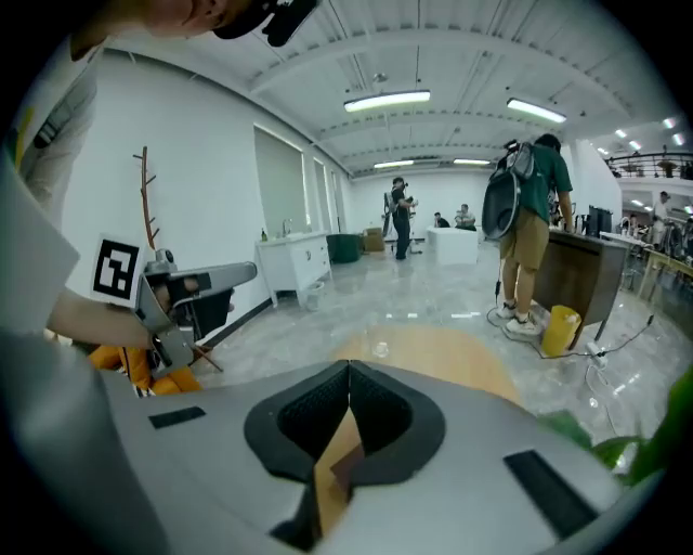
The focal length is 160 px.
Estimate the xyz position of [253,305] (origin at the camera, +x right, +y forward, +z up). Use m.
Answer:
(-1.100, 1.775, -0.308)

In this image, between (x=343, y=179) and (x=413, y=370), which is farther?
(x=343, y=179)

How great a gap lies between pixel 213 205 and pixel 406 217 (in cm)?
294.5

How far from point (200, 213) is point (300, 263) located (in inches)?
45.34

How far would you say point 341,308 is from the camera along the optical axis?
1714 millimetres

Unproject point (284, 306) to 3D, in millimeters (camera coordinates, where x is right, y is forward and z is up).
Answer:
(-776, 1940, -336)

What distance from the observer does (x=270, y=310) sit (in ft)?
6.107

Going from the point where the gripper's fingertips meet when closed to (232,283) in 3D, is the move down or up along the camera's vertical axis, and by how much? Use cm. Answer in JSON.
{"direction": "up", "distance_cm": 4.8}

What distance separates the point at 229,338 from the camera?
1.359m

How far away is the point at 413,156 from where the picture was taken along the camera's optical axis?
13.055 feet

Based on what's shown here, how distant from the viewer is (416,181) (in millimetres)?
4755

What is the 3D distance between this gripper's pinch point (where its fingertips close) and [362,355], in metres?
0.406

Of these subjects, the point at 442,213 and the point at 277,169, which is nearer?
the point at 277,169

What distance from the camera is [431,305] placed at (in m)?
1.509

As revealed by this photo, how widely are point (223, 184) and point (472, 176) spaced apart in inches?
259.41

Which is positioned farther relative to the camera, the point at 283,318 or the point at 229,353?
the point at 283,318

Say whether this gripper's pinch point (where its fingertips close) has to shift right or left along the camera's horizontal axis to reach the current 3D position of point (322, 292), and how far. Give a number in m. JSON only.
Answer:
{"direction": "left", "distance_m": 0.256}

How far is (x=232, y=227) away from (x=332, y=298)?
1387 mm

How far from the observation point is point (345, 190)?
15.884 feet

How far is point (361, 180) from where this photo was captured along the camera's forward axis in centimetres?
506.3

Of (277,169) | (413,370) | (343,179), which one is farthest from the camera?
(343,179)

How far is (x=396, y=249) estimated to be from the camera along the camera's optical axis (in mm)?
3233

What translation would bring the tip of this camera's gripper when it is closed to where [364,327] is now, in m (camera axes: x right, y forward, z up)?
(0.154, 1.235, -0.358)

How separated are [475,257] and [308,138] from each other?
4.097 metres

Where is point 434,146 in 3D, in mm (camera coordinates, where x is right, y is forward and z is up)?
(2371, 3389, 3571)

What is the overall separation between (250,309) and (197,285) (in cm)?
187.6

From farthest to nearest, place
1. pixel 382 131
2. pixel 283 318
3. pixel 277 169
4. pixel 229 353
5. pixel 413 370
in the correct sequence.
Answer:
pixel 382 131, pixel 277 169, pixel 283 318, pixel 229 353, pixel 413 370
